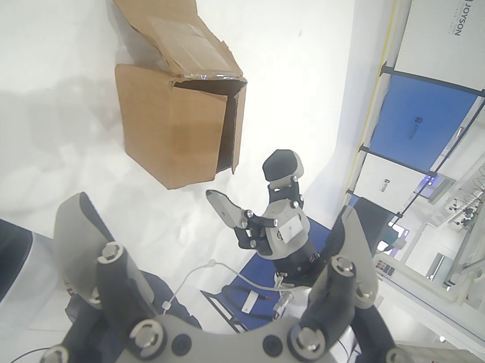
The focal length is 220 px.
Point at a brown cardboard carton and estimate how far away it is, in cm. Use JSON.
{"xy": [182, 115], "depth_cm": 14.7}
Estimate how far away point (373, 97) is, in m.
2.971
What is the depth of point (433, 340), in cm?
536.5
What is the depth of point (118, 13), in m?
0.155
